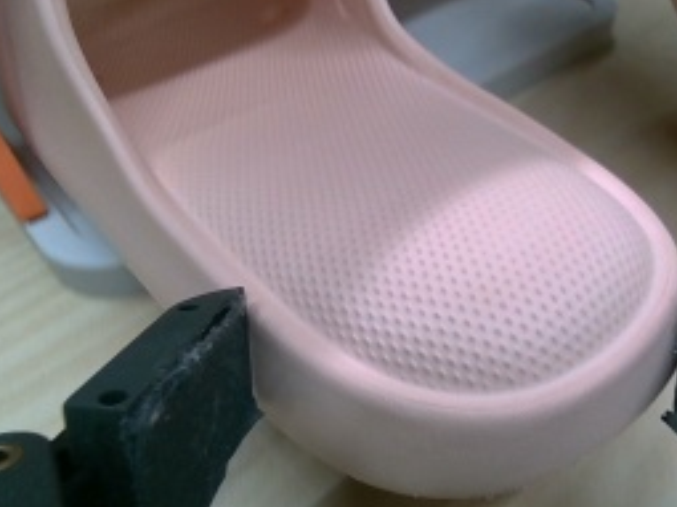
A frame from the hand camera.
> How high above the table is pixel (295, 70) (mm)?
Its height is 29 millimeters.
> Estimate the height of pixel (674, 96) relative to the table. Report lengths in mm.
Its height is 0 millimeters.
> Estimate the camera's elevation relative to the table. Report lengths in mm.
It's 118 millimeters up.
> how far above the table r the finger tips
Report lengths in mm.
The tips are 26 millimeters up.
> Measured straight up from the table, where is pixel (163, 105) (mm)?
It's 25 millimeters up.
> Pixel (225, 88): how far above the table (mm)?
Its height is 27 millimeters.
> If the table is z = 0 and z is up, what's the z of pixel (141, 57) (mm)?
Its height is 28 millimeters.
